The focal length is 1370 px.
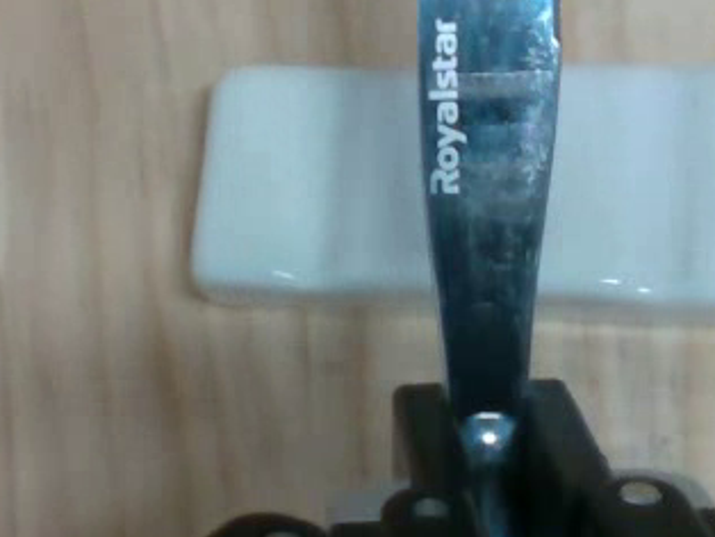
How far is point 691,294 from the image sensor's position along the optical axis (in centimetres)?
22.7

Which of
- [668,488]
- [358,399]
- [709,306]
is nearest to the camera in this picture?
[668,488]

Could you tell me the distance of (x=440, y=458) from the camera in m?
0.17

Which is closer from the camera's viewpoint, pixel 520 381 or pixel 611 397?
pixel 520 381

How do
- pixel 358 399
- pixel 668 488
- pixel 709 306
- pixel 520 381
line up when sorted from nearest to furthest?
1. pixel 668 488
2. pixel 520 381
3. pixel 709 306
4. pixel 358 399

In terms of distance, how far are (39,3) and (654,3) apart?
0.393ft

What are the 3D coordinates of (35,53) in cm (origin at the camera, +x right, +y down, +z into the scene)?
(-6.5, -4.4, 27.6)

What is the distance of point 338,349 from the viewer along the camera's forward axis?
255 millimetres

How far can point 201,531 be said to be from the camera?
10.03 inches

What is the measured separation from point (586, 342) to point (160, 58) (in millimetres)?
99

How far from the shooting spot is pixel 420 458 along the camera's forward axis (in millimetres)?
173

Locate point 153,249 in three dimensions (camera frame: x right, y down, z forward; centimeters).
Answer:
(-3.9, -0.4, 26.5)

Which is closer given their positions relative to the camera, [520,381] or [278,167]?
[520,381]

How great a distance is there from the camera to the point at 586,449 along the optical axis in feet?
0.57

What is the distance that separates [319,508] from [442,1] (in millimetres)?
108

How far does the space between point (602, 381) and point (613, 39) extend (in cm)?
6.1

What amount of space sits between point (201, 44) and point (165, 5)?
1.1cm

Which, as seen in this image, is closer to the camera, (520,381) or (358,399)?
(520,381)

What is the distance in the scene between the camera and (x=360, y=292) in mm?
241

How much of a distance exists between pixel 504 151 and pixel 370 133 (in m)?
0.06

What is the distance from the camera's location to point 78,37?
0.28m

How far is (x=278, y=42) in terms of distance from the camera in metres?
0.27

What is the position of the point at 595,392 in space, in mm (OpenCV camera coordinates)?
(42, 22, 245)
